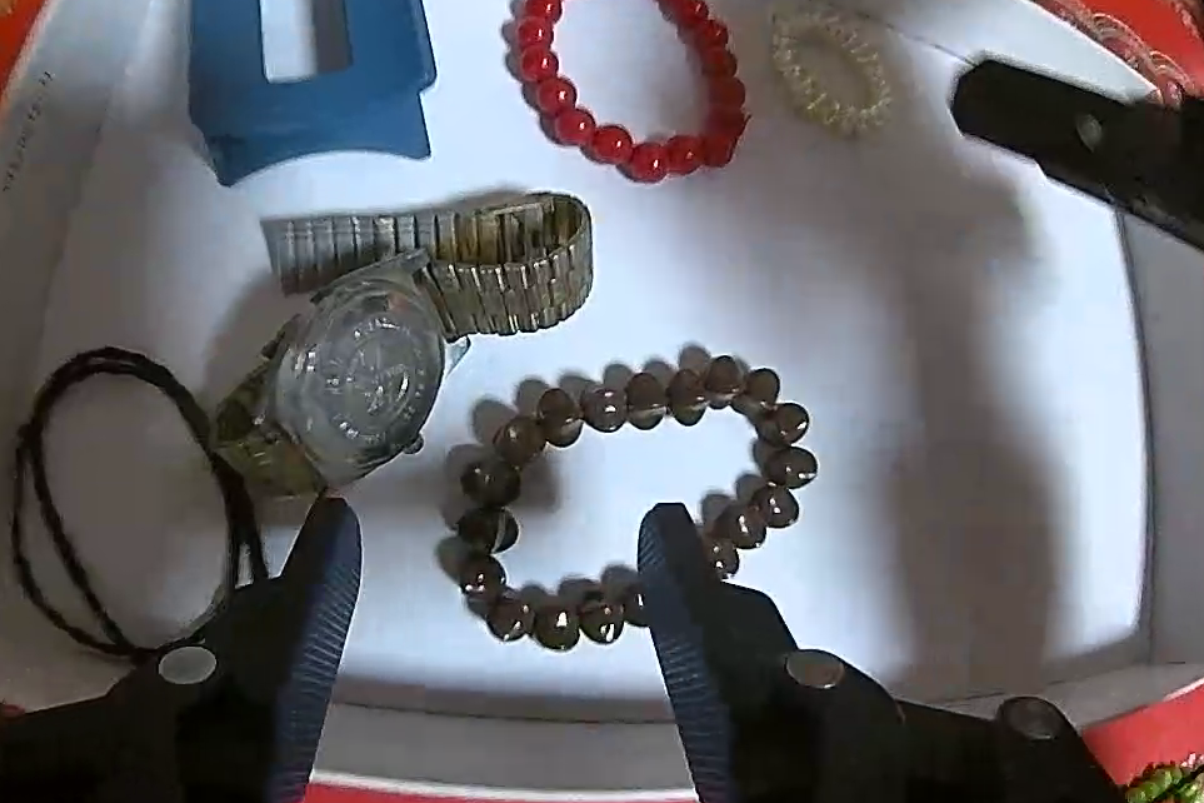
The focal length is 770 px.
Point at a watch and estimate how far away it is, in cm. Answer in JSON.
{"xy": [341, 389], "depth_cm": 13.0}
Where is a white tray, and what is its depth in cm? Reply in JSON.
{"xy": [1002, 355], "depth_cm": 18.5}
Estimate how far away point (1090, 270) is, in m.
0.20
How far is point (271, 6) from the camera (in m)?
0.17
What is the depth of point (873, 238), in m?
0.18
